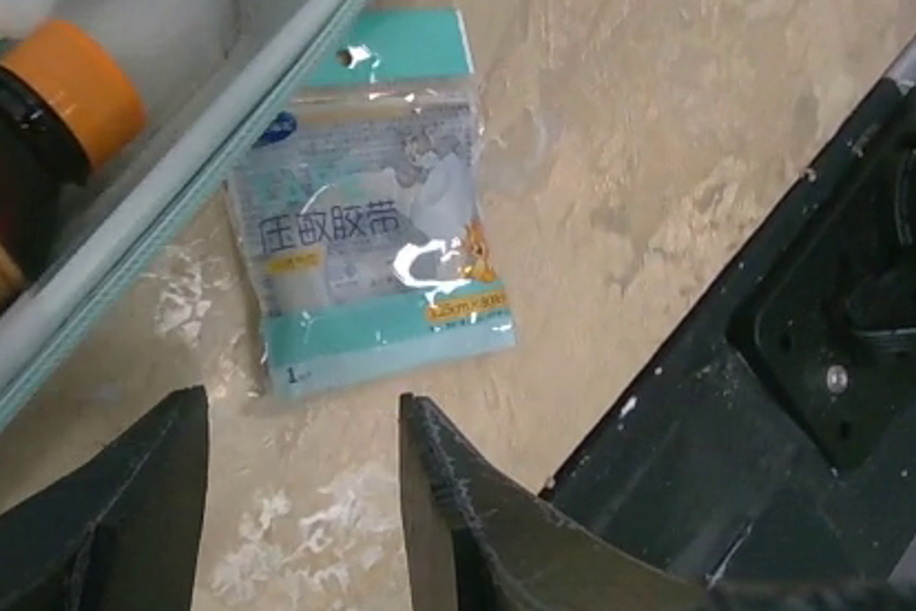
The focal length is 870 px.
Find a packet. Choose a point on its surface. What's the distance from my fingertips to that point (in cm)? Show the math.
Where the fingertips would meet: pixel (300, 413), depth ≈ 14.8 cm
Packet: pixel (379, 231), depth ≈ 22.4 cm
Ahead = object depth − fingertip depth = 22.4 − 14.8 = 7.6 cm
Right of the fingertips ≈ 1.6 cm
Down from the fingertips ≈ -3.5 cm
Total distance = √(ahead² + right² + down²) = √(7.6² + 1.6² + (-3.5)²) = 8.5 cm
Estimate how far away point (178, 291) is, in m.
0.215
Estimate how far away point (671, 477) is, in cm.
27.1
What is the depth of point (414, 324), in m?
0.225
